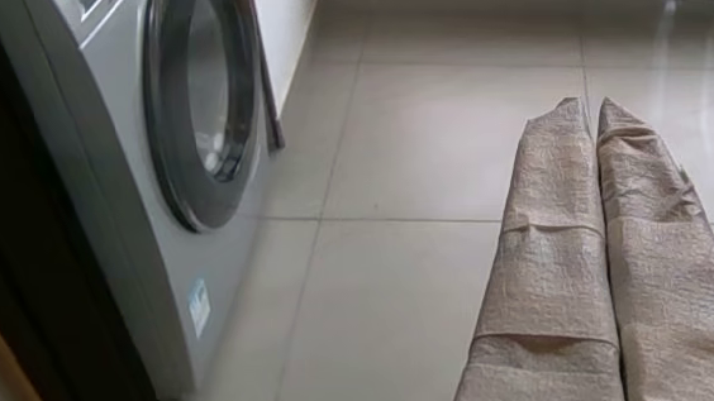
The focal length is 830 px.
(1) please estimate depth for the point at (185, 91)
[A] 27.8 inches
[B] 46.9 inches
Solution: B
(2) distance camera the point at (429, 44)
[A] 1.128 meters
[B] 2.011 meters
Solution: B
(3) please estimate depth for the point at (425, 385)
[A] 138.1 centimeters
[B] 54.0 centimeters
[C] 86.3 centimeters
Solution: A
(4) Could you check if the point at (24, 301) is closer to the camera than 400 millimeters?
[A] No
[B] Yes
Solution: A
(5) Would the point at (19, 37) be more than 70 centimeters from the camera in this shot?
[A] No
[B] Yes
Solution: B
